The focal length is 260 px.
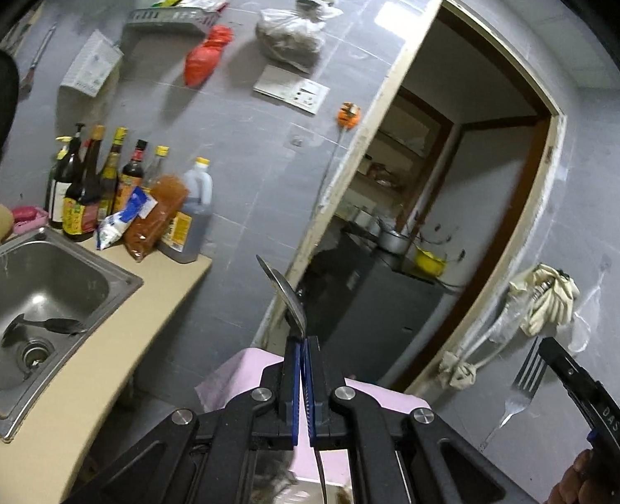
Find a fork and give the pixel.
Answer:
[522,382]

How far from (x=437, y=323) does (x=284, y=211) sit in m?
1.030

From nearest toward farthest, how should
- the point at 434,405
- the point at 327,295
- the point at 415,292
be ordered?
the point at 434,405, the point at 415,292, the point at 327,295

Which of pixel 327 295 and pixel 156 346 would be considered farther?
pixel 327 295

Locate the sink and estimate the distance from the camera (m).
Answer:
(110, 288), 0.362 m

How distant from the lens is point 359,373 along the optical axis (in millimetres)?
1315

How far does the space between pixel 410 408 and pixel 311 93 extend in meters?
0.779

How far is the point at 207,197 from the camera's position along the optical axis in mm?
553

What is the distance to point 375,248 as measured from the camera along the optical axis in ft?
4.851

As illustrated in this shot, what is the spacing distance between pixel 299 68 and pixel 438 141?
5.529 feet

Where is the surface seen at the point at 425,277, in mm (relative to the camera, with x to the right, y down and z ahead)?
(595, 121, 1225)

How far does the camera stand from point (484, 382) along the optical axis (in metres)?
0.728

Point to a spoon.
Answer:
(286,294)

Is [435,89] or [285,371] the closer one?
[285,371]

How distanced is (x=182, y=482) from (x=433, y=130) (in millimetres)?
2330

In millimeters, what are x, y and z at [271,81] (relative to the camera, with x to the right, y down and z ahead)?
(-90, -432, 533)

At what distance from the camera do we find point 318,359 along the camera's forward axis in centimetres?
9.7

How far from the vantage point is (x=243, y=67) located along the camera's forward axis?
20.51 inches

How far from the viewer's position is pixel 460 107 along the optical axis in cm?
159.9

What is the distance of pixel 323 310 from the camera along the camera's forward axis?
1411mm
